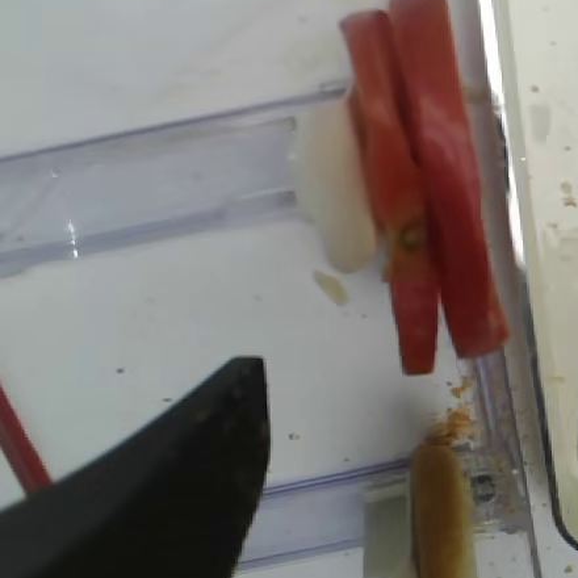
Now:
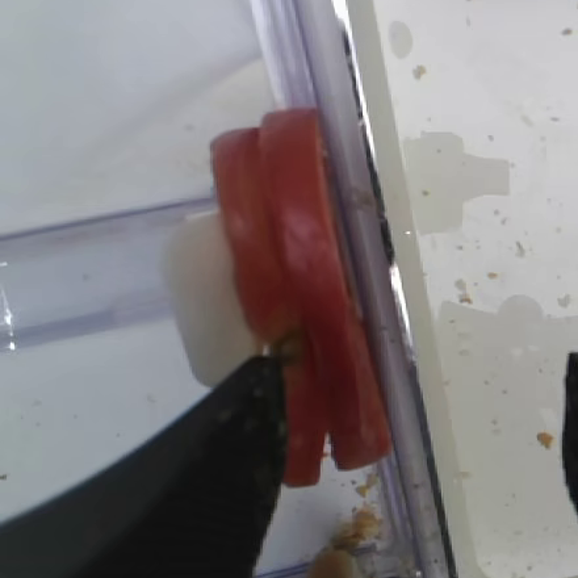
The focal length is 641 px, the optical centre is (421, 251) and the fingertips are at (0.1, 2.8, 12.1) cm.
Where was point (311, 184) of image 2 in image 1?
[447, 63]
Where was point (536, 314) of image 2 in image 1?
out of view
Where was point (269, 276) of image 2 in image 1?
[402, 159]
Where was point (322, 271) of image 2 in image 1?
[457, 153]
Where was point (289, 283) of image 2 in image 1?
[422, 166]
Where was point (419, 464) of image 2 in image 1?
[516, 367]
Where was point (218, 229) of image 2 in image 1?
[346, 114]
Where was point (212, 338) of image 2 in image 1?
[340, 224]
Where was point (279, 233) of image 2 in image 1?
[413, 114]
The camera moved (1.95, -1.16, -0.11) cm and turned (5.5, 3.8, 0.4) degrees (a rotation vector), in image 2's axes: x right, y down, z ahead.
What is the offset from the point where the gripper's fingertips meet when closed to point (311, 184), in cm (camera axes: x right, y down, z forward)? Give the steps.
In image 1: (447, 63)
Lens distortion: small
Without the rotation = (447, 63) rotated by (-5.5, -3.8, -0.4) degrees = (403, 128)
Disparity in x = 403 − 311 = 92 px
Pixels from centre = 403 − 421 = -18 px
Depth = (focal length × move right − pixels from centre × move ahead) / disparity = (641 × 1.95 − (-18) × (-0.11)) / 92 = (1249.95 − 1.98) / 92 = 1247.97 / 92 = 13.6 cm
Right of the camera = (x − centre x) × depth / focal length = (311 − 421) × 13.6 / 641 = -2.3 cm
Down from the camera = (y − centre y) × depth / focal length = (184 − 251) × 13.6 / 641 = -1.4 cm
Offset = (right, down, depth) − fingertips = (-2.3, -1.4, 13.6) − (0.1, 2.8, 12.1) = (-2.4, -4.2, 1.5) cm
Between the fingers? no
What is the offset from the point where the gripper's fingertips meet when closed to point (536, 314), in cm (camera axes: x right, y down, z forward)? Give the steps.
In image 1: out of view, so can't triangulate
Estimated depth ≈ 21.2 cm
Right of the camera = (x − centre x) × depth / focal length = (536 − 421) × 21.2 / 641 = 3.8 cm
Down from the camera = (y − centre y) × depth / focal length = (314 − 251) × 21.2 / 641 = 2.1 cm
Offset = (right, down, depth) − fingertips = (3.8, 2.1, 21.2) − (0.1, 2.8, 12.1) = (3.7, -0.7, 9.1) cm
Between the fingers? no
